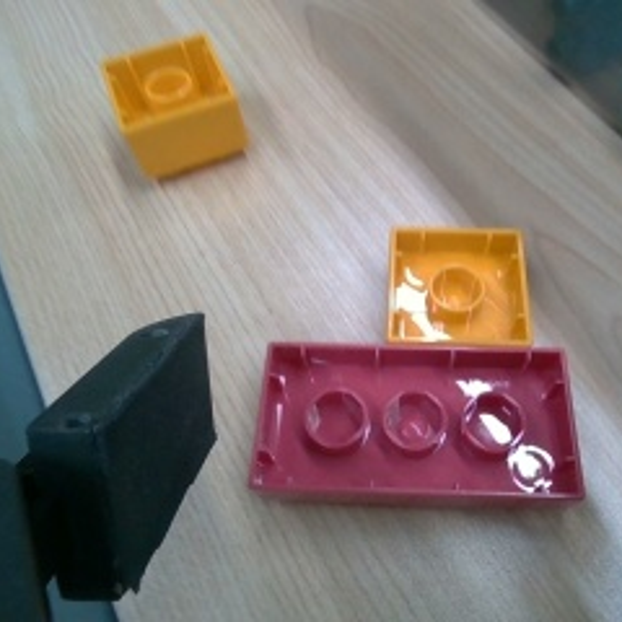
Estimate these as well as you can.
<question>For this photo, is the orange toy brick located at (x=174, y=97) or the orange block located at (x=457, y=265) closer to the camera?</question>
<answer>The orange block</answer>
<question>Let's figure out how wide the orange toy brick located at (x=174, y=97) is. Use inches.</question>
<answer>~1.2 inches</answer>
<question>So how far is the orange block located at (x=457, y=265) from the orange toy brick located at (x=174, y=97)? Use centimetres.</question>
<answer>~9.0 centimetres</answer>
